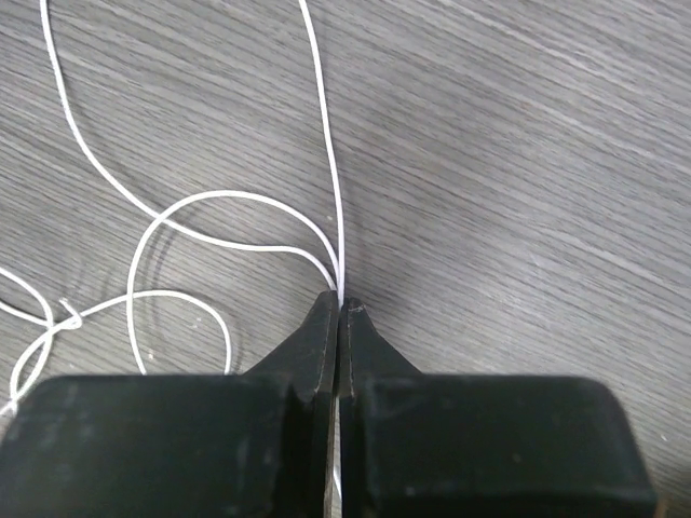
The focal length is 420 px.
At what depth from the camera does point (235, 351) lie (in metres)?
0.156

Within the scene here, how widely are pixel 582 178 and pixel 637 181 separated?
0.060 feet

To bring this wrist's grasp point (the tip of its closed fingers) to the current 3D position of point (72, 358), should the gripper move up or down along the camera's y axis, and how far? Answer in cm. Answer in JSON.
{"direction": "down", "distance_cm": 2.0}

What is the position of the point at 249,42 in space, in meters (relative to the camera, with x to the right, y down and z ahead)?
(-0.033, -0.072, 0.141)

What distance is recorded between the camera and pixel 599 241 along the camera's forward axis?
14.4cm

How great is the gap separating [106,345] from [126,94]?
0.092 meters

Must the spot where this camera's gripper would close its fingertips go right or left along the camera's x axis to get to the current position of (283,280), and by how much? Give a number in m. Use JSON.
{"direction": "left", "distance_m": 0.020}

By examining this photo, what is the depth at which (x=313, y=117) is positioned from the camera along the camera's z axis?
14.3 centimetres

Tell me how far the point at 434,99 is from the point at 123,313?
135 mm

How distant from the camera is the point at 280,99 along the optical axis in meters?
0.143

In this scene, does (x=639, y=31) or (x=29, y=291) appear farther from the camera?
(x=29, y=291)

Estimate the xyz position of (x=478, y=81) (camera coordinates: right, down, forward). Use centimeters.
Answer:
(4.3, -5.8, 13.9)

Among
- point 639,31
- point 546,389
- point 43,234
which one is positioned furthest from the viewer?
point 43,234

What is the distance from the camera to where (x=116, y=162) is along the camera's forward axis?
5.86 inches

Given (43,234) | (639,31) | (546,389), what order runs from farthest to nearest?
(43,234) → (639,31) → (546,389)

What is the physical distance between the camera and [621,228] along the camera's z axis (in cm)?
14.2

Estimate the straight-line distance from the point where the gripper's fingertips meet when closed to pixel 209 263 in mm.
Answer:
49

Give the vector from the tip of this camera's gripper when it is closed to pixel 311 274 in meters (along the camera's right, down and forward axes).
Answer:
(-0.010, -0.012, 0.001)

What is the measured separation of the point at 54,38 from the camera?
5.67 inches

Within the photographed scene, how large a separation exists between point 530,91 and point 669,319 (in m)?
0.093

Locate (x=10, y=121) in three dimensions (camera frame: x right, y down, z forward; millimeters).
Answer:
(-120, -49, 149)

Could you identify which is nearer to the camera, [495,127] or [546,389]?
[546,389]

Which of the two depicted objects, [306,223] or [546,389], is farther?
[306,223]

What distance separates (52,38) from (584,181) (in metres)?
0.188

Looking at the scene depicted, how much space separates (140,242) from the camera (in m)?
0.152

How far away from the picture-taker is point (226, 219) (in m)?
0.149

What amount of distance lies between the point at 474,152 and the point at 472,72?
26 mm
